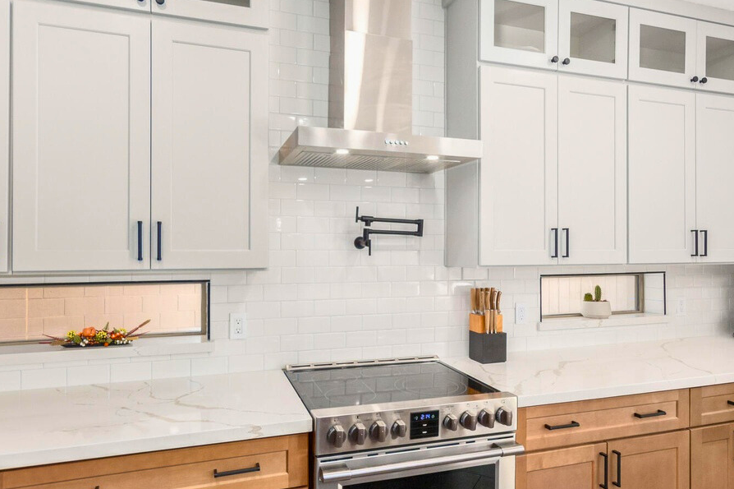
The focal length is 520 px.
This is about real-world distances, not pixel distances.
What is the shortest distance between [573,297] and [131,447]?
239 centimetres

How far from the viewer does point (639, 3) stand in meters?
2.67

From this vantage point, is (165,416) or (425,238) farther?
(425,238)

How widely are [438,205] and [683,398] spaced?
1384 mm

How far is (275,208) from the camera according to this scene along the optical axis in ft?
7.78

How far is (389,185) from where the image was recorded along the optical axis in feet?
8.39

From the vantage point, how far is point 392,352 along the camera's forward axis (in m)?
2.57

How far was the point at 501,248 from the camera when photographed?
7.87 feet

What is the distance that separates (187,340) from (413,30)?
1.82 metres

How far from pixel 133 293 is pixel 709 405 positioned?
8.44 ft

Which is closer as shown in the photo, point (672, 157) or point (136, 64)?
point (136, 64)

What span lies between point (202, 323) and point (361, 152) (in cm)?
102

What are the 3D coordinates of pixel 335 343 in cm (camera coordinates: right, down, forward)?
(-15, 47, 247)

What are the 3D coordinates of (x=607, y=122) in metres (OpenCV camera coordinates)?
(1.19, -0.60, 2.60)

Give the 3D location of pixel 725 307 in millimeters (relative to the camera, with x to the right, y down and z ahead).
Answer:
(2231, 395, 3297)

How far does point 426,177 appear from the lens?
2.62 meters

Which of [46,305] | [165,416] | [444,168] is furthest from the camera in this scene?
[444,168]

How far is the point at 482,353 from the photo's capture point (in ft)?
8.36

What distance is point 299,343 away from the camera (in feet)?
7.89

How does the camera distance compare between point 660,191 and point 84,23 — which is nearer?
point 84,23

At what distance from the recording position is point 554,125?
2496 mm

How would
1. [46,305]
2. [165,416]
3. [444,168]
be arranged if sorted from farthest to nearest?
[444,168] > [46,305] > [165,416]

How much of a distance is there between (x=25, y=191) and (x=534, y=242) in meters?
2.06
